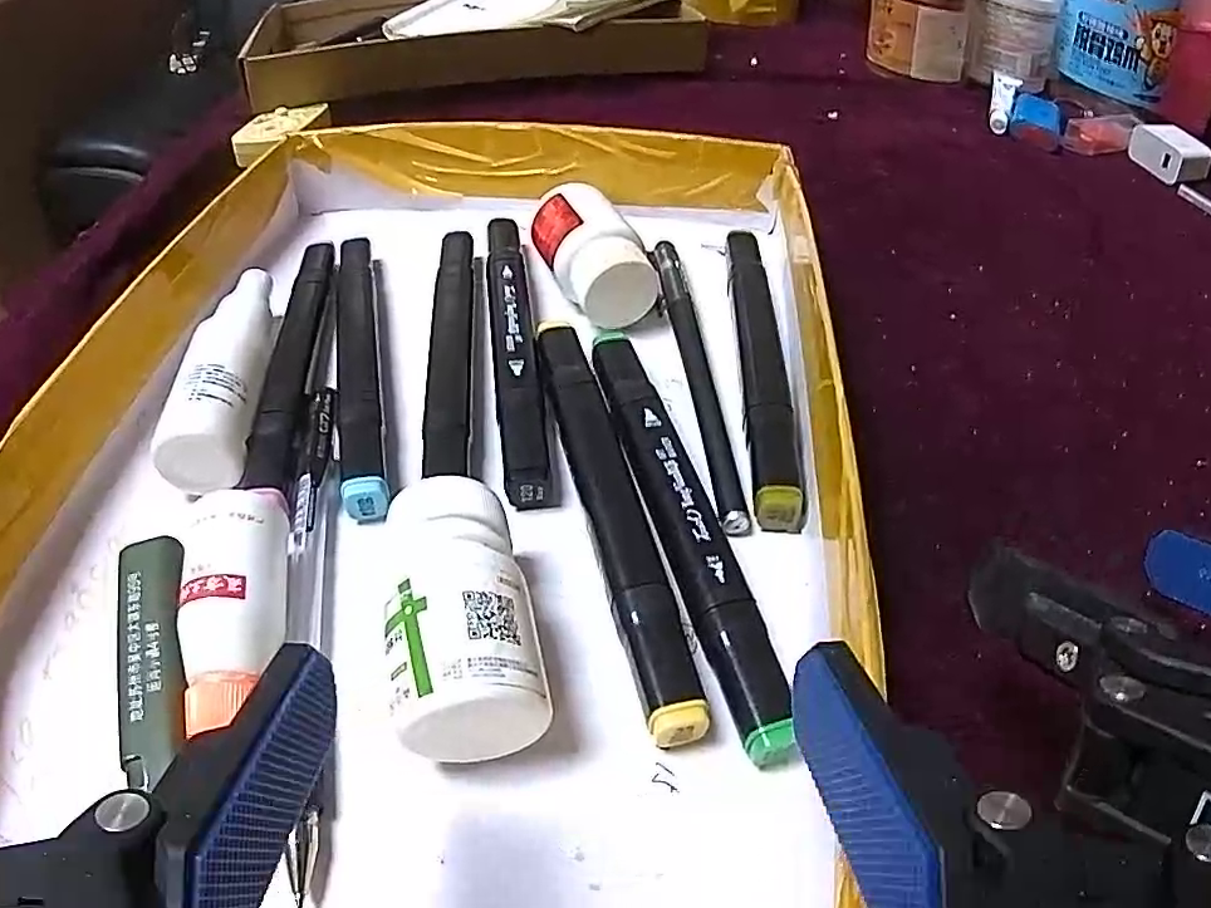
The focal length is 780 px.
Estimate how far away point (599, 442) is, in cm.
21.3
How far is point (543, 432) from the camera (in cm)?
22.1
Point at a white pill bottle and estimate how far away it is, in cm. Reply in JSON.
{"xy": [464, 632], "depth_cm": 15.1}
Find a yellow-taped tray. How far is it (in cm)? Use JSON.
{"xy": [834, 431], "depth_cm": 18.4}
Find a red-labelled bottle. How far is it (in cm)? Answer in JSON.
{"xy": [596, 249], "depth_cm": 25.8}
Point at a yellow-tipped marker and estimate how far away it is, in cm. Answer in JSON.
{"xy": [621, 531], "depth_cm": 19.1}
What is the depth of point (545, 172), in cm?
32.3
